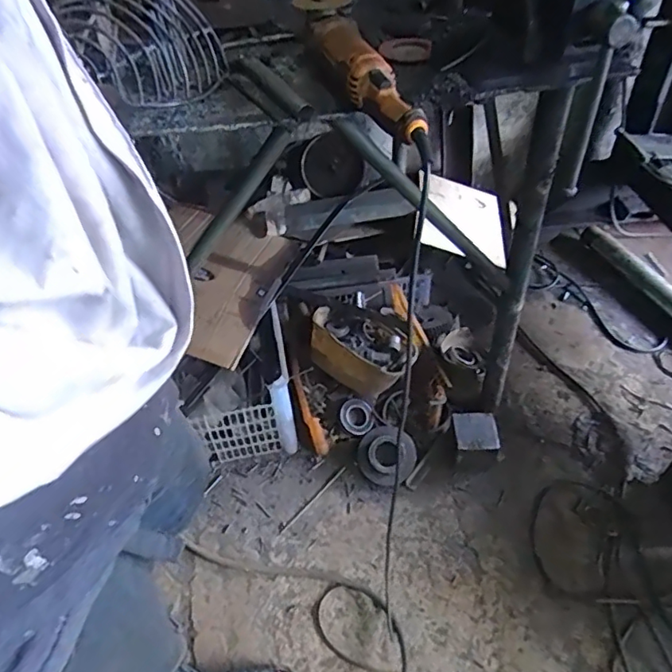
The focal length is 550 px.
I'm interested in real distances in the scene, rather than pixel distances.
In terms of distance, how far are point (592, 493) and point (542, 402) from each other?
0.272m

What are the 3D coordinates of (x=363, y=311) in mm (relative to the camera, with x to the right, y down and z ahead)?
(73, -65, 1436)

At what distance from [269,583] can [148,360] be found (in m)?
1.033

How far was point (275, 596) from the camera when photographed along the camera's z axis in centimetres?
115.3

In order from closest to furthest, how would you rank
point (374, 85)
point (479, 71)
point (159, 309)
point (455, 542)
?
1. point (159, 309)
2. point (374, 85)
3. point (479, 71)
4. point (455, 542)

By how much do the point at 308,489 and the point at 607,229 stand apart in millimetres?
1422

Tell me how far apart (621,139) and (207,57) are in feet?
4.775

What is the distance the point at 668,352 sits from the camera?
5.045 ft

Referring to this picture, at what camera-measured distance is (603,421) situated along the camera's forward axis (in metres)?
1.390

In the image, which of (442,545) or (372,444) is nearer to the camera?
(442,545)

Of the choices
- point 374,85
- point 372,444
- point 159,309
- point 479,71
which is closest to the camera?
point 159,309

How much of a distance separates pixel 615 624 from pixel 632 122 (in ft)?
4.793

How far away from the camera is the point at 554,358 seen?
154.6 centimetres

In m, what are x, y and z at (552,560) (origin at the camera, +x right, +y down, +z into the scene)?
(0.463, 0.480, 1.174)

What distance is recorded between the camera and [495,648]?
1.068 meters

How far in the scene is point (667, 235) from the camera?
176.7cm

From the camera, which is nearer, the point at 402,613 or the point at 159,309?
the point at 159,309

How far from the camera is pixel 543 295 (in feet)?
5.747

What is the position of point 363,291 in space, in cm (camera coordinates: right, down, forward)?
(7.7, -12.3, 150.7)

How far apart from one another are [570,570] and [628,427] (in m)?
0.423

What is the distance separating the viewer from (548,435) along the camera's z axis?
4.562 ft

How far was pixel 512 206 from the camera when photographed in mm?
1038

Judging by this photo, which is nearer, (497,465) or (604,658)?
(604,658)
